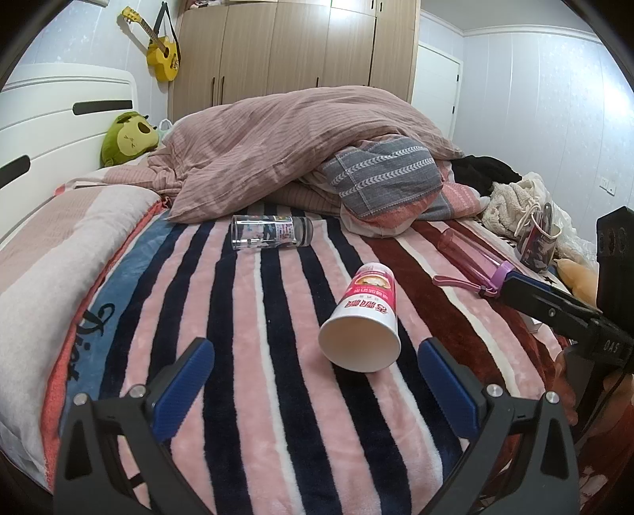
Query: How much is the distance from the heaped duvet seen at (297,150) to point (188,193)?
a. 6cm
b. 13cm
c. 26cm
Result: c
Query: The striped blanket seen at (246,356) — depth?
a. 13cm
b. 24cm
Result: b
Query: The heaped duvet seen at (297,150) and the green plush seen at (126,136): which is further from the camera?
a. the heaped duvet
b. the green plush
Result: b
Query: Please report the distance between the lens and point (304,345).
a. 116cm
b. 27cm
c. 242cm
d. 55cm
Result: b
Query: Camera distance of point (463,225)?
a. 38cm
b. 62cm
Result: b
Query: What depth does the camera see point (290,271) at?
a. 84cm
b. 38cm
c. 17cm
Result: b
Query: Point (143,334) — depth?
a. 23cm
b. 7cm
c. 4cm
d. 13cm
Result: a
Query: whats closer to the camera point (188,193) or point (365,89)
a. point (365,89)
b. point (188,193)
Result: b
